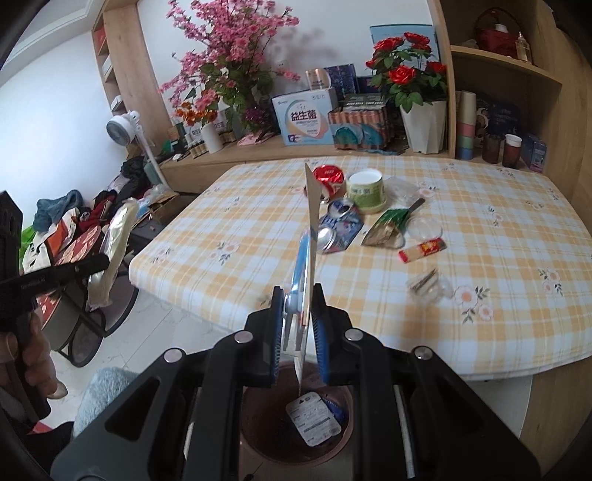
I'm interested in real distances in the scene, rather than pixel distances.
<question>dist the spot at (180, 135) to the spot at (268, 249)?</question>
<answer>182 centimeters</answer>
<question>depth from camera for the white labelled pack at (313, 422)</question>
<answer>48 centimeters</answer>
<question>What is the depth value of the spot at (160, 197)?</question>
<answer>115 centimeters</answer>
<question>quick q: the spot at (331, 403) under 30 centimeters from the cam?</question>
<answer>No</answer>
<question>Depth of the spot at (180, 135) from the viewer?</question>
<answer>166 centimeters</answer>
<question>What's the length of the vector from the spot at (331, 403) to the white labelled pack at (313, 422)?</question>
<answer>8 centimeters</answer>
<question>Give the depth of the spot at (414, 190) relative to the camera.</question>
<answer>43 centimeters</answer>
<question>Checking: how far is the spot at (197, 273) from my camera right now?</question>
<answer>41 centimeters</answer>
